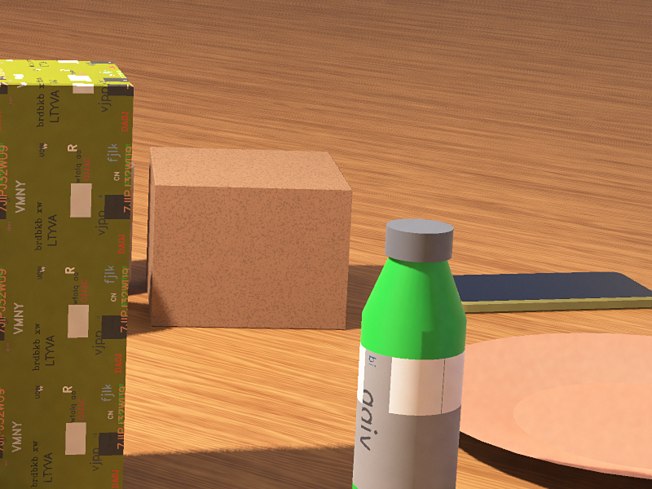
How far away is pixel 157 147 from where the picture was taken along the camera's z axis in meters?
1.281

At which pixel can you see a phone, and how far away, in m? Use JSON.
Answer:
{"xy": [550, 292], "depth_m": 1.286}

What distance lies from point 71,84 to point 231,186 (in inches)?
13.51

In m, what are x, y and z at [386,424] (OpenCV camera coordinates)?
(0.027, 0.080, 0.867)

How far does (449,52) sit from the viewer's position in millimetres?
2531

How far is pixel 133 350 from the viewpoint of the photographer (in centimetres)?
113.6

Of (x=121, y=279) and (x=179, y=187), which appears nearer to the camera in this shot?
(x=121, y=279)

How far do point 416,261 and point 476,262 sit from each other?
54.0 cm

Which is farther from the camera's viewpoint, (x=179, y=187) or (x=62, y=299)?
(x=179, y=187)

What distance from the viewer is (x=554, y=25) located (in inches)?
114.03

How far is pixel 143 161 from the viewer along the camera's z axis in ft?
5.578

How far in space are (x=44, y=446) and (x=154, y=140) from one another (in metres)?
0.953

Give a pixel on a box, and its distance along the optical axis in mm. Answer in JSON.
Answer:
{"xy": [247, 239], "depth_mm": 1180}

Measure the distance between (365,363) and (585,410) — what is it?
0.222m

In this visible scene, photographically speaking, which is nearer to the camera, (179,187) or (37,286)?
(37,286)

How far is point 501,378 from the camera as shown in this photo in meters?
1.083

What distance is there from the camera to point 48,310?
2.804 feet

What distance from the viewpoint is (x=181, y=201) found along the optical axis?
1170mm

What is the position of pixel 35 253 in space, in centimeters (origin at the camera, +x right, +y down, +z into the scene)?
(-12.6, 0.4, 84.8)
